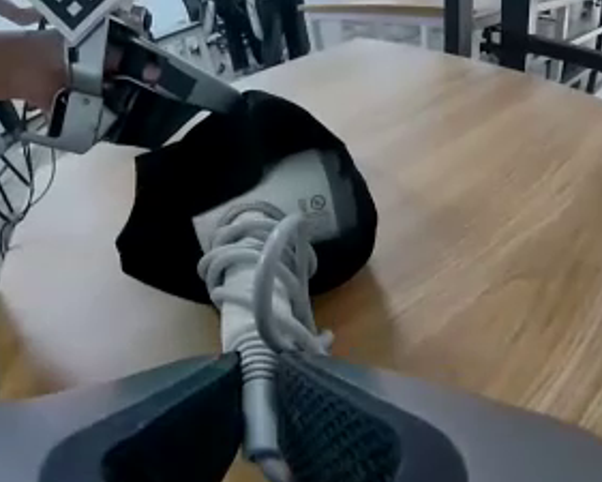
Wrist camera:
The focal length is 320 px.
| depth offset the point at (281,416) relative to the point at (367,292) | -4.8in |
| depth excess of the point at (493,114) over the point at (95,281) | 3.4in |
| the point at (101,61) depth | 7.0in |
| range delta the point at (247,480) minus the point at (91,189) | -10.1in |
